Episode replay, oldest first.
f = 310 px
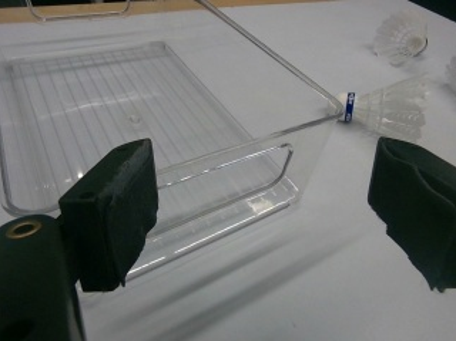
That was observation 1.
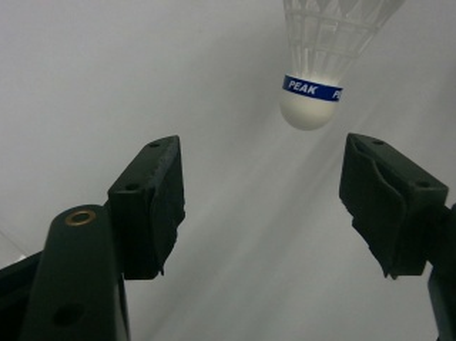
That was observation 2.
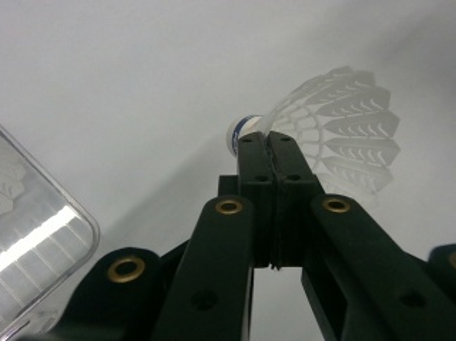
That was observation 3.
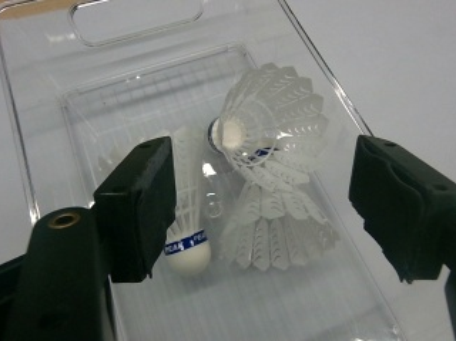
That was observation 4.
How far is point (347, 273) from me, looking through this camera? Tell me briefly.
Roughly 195 mm.
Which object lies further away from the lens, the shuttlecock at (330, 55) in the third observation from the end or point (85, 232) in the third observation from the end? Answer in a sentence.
The shuttlecock at (330, 55) in the third observation from the end is further.
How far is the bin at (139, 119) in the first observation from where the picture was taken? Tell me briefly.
258 mm, roughly.
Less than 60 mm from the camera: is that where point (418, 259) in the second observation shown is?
No.
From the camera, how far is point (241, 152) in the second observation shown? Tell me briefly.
194 mm from the camera.
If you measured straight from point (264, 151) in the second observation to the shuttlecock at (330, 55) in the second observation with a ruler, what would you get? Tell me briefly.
Close to 88 mm.
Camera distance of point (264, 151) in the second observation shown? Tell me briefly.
Approximately 195 mm.
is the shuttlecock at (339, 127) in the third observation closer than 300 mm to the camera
Yes.
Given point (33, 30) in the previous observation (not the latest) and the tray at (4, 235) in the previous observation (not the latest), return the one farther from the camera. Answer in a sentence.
Point (33, 30) in the previous observation (not the latest) is more distant.
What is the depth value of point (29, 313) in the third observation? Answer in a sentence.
The camera is 168 mm from point (29, 313) in the third observation.
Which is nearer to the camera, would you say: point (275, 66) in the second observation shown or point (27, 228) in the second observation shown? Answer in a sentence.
The nearer one is point (27, 228) in the second observation shown.
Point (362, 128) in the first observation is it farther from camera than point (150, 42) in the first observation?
No.
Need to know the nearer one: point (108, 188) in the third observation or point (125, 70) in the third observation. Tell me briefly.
Point (108, 188) in the third observation, I think.
